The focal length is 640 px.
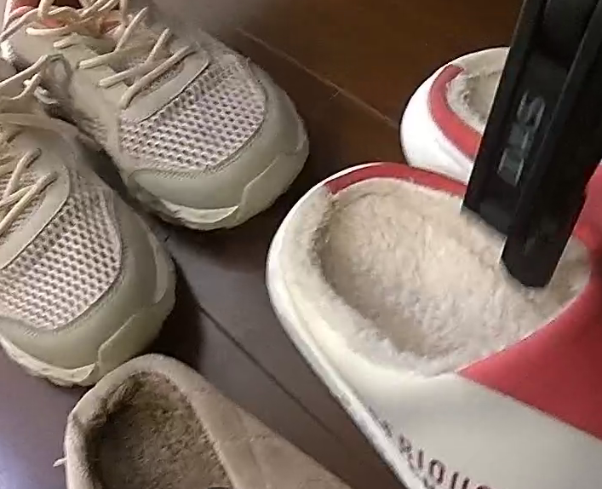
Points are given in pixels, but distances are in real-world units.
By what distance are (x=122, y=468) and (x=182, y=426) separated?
0.100 ft

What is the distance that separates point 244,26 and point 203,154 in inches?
5.20

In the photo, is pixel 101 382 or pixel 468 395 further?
pixel 101 382

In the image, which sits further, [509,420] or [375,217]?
[375,217]

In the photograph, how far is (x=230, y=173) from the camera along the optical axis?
0.27 meters

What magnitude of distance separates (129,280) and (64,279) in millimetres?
29

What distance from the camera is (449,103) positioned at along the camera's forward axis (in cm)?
24.3

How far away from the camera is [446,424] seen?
15.6 cm

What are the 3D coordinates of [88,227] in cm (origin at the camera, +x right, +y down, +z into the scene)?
(-8.9, -0.9, 25.6)

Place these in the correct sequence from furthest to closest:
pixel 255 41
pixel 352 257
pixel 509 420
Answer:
pixel 255 41 → pixel 352 257 → pixel 509 420

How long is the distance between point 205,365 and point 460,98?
0.489 feet

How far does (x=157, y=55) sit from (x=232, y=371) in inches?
5.90

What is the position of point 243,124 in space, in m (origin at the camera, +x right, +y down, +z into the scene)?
(-0.026, -0.052, 0.275)

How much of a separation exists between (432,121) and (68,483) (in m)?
0.20

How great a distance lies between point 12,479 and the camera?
251 mm

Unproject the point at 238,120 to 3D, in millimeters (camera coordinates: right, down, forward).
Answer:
(-28, -55, 276)

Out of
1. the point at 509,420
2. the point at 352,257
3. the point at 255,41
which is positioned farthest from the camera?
the point at 255,41

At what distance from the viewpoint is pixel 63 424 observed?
0.844ft

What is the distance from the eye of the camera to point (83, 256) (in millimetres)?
251

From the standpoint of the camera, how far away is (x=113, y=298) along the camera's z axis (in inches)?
9.63

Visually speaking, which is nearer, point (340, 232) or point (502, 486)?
point (502, 486)

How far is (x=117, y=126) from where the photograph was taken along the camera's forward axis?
11.12 inches

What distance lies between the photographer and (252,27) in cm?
36.3
